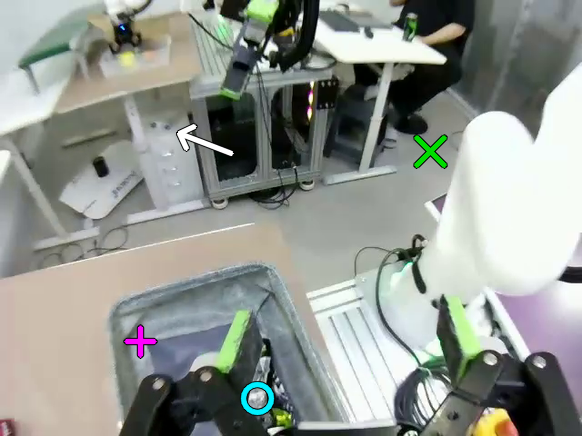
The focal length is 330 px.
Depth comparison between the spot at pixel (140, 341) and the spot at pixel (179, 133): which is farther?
spot at pixel (179, 133)
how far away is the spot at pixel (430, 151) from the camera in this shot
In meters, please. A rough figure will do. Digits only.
2.1
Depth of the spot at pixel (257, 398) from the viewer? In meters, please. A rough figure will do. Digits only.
0.3
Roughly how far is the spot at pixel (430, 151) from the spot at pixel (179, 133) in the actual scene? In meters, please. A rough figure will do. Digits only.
1.6
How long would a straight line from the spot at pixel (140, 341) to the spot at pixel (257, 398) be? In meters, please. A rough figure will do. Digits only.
0.2
